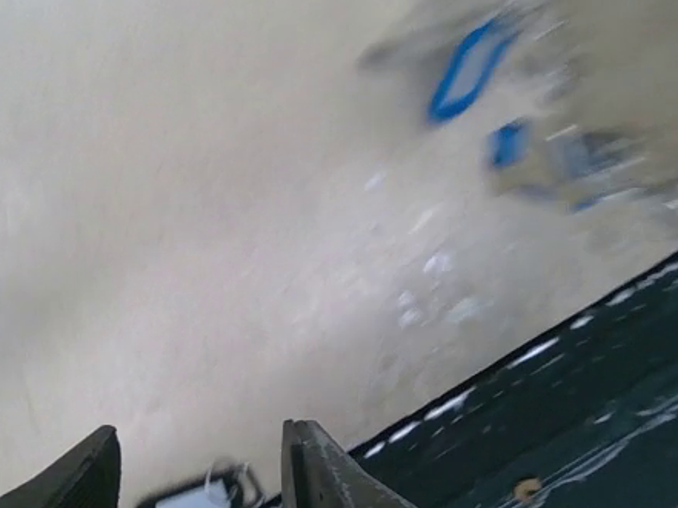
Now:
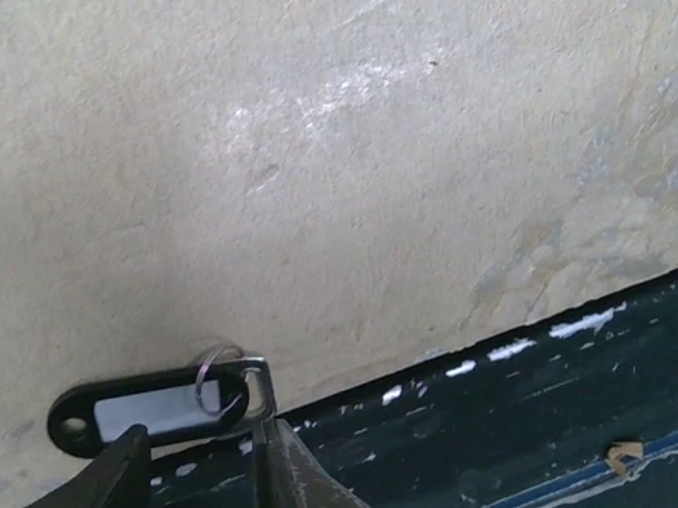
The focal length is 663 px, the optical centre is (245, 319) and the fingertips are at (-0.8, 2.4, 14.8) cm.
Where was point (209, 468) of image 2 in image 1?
out of view
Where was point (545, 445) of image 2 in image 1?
[465, 493]
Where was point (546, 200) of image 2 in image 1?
[385, 343]
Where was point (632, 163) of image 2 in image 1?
[431, 309]
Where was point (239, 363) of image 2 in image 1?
[232, 468]
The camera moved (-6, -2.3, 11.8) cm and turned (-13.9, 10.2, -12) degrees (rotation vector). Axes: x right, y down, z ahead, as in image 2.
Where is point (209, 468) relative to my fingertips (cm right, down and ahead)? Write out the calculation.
In image 1: out of view, so can't triangulate
Depth by eye: about 17.6 cm
Right of the camera = (x - centre x) * depth / focal length = (209 - 245) * 17.6 / 663 = -1.0 cm
Down from the camera = (y - centre y) * depth / focal length = (468 - 319) * 17.6 / 663 = 4.0 cm
From the fingertips = (right, down, depth) - fingertips = (-1.0, 4.0, 17.6) - (-0.8, 2.4, 14.8) = (-0.2, 1.6, 2.8) cm
Is that point where the fingertips would close? no
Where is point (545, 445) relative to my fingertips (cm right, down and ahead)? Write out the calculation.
In image 1: (465, 493)
Lens distortion: small
Corrected for the turn = (465, 493) rotated by (13.9, -10.2, 12) degrees = (313, 352)
Parallax in x = 313 - 545 = -232 px
Pixels from centre = 313 - 245 = 68 px
Depth = (focal length * move right - pixels from centre * move ahead) / parallax = (663 * (-6) - 68 * 11.8) / (-232) = (-3978 - 802.4) / (-232) = -4780.4 / (-232) = 20.6 cm
Right of the camera = (x - centre x) * depth / focal length = (545 - 245) * 20.6 / 663 = 9.3 cm
Down from the camera = (y - centre y) * depth / focal length = (445 - 319) * 20.6 / 663 = 3.9 cm
From the fingertips = (right, down, depth) - fingertips = (9.3, 3.9, 20.6) - (-0.8, 2.4, 14.8) = (10.1, 1.5, 5.8) cm
Is that point where the fingertips would close? no
